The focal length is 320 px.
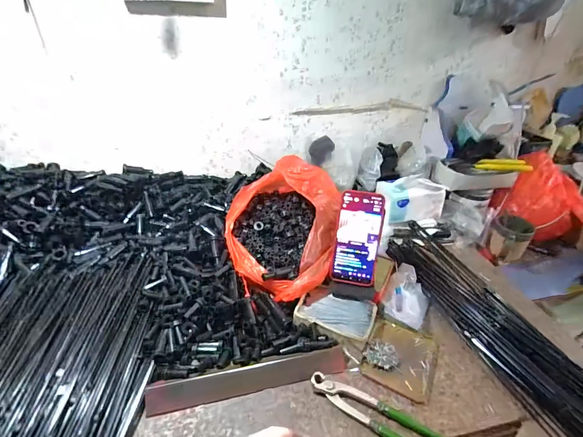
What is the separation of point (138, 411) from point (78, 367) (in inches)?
4.08

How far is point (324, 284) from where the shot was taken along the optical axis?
572 mm

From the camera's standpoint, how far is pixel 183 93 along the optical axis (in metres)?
0.727

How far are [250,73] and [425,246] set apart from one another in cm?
57.5

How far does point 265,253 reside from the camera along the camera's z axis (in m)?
0.592

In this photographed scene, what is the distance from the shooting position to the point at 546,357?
48.9 cm

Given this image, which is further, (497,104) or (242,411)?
(497,104)

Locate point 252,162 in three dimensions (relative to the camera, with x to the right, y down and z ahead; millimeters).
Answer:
(-107, -156, 866)

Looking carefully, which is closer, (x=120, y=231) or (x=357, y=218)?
(x=357, y=218)

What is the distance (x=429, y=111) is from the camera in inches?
34.55

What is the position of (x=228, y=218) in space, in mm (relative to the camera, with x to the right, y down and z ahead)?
(-121, 0, 615)

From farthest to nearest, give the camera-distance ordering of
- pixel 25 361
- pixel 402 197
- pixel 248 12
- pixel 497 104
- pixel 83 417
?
pixel 497 104 > pixel 402 197 > pixel 248 12 > pixel 25 361 > pixel 83 417

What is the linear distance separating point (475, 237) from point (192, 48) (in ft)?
2.650

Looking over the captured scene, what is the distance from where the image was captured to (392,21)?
0.737 metres

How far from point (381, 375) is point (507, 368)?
0.195 meters

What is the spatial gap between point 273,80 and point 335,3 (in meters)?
0.209

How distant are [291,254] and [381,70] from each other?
54.7 centimetres

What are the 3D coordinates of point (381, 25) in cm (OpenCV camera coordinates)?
(21.4, -45.9, 73.7)

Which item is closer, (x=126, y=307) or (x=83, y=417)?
(x=83, y=417)

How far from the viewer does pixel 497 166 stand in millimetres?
799

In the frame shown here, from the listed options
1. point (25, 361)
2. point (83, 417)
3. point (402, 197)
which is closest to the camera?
point (83, 417)

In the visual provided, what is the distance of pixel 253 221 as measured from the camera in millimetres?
640

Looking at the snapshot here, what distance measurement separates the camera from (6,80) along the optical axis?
63.6cm
